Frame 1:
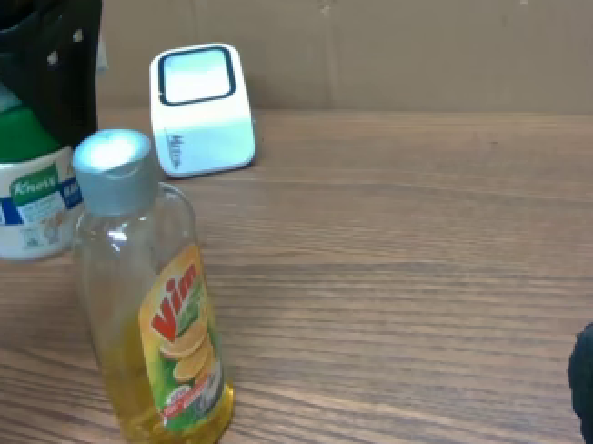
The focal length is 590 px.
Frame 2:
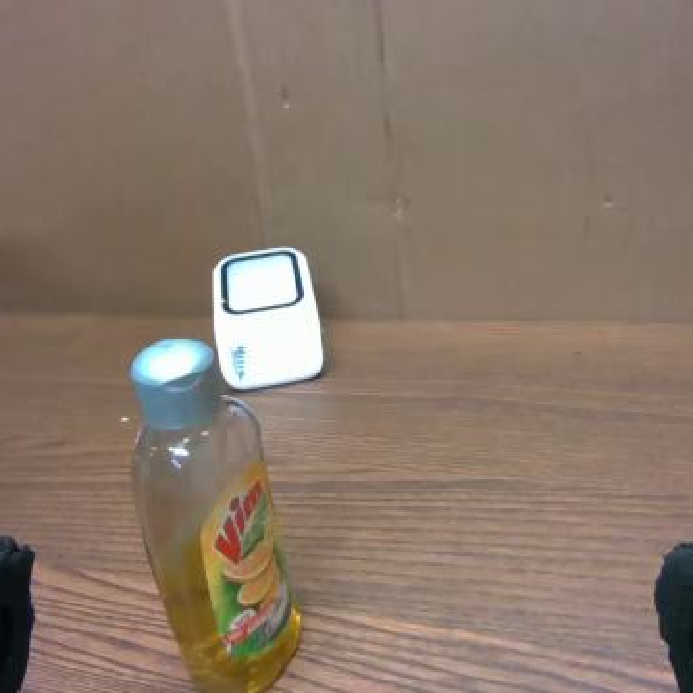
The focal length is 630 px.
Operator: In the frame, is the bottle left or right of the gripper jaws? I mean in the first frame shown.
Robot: Left
